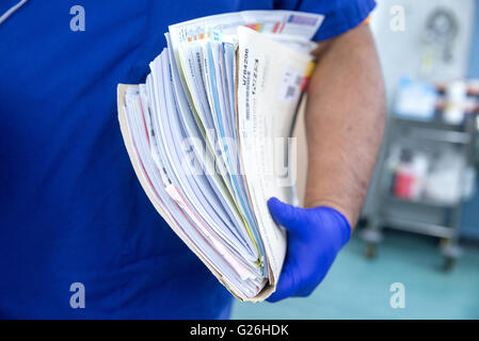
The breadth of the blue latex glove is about 11.0 centimetres.
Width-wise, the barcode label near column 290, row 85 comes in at 2.6 centimetres.
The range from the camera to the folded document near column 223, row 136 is 77.7 centimetres.
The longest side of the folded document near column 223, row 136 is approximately 29.1 centimetres.
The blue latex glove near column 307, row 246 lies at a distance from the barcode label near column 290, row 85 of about 20.8 centimetres.
